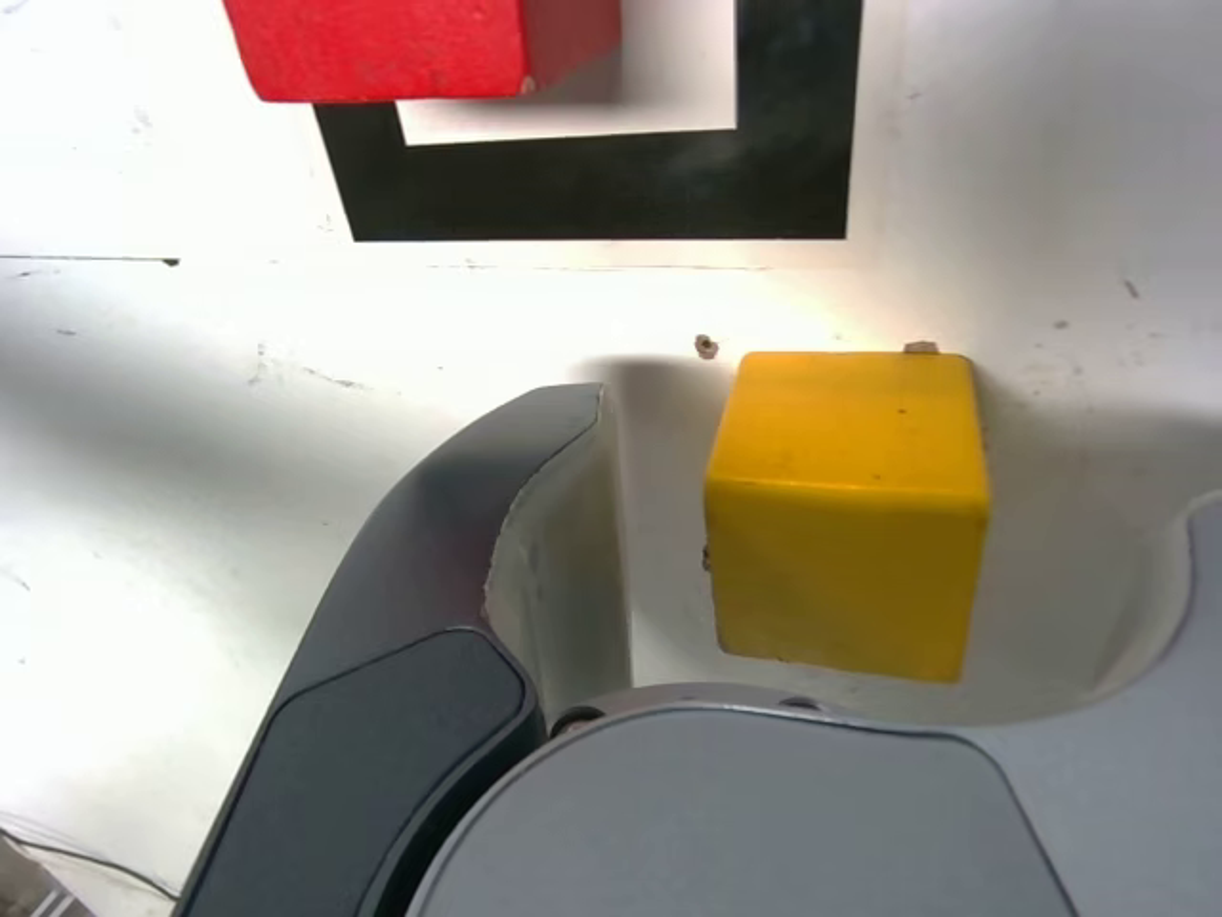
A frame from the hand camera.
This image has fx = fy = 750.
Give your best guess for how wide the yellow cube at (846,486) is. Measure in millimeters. 39
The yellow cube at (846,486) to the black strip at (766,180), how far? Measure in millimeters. 54
